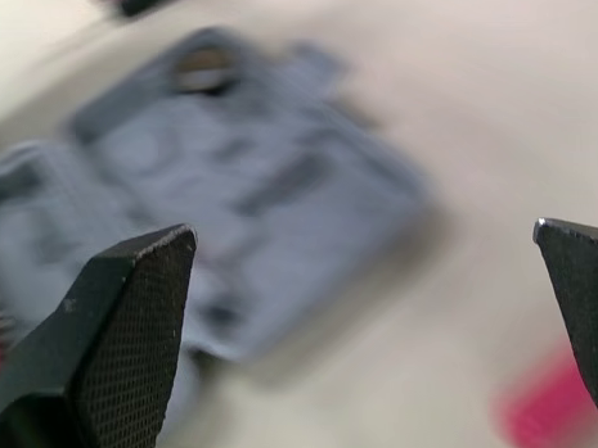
Depth comparison of the surface at <199, 381> and the surface at <378, 114>: the farther is the surface at <378, 114>.
The depth of the surface at <219, 157> is 27cm.
Seen from the camera, the surface at <138, 308> lies at a depth of 7cm.
The image puts the surface at <335, 349> at a depth of 21cm.
Looking at the surface at <142, 104> and the surface at <188, 235>, the one further back is the surface at <142, 104>.
A string stretched from the surface at <142, 104> to the surface at <335, 349> would measure 20cm.
